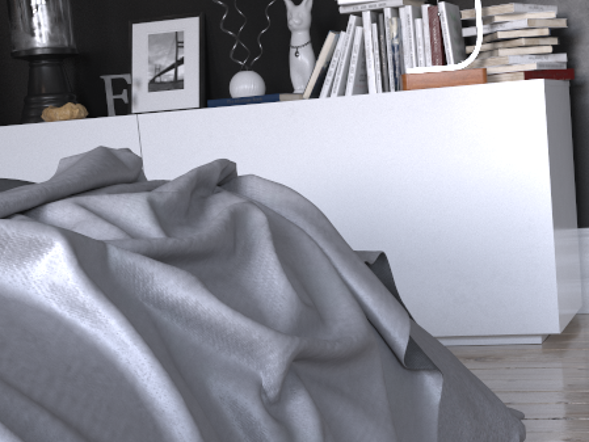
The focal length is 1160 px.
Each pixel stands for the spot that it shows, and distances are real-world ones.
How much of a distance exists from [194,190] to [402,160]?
1736 millimetres

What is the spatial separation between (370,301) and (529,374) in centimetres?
138

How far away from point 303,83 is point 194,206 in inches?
86.9

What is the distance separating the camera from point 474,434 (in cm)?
241

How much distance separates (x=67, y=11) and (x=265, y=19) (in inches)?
31.9

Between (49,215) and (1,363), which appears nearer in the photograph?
(1,363)

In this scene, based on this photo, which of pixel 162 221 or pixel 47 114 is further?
pixel 47 114

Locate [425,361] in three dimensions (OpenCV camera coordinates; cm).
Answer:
(25, 27, 223)

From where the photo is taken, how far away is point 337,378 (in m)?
2.00

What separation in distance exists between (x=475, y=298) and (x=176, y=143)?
1.21 m

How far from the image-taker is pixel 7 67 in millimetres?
5219

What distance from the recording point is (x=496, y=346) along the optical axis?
3.89 metres

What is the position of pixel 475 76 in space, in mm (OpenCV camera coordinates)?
(606, -483, 3882)

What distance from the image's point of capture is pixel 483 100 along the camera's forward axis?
150 inches

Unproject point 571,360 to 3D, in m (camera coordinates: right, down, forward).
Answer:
(0.87, 0.44, 3.57)

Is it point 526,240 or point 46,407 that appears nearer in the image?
point 46,407

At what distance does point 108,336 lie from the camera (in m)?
1.58

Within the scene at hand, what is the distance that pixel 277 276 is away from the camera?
78.9 inches

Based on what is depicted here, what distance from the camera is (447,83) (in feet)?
12.8

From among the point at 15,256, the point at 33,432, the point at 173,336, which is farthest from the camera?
the point at 173,336

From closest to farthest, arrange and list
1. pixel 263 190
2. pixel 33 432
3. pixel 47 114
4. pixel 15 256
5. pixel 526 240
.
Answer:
pixel 33 432 → pixel 15 256 → pixel 263 190 → pixel 526 240 → pixel 47 114

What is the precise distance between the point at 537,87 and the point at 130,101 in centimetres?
187

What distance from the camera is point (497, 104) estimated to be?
378 centimetres
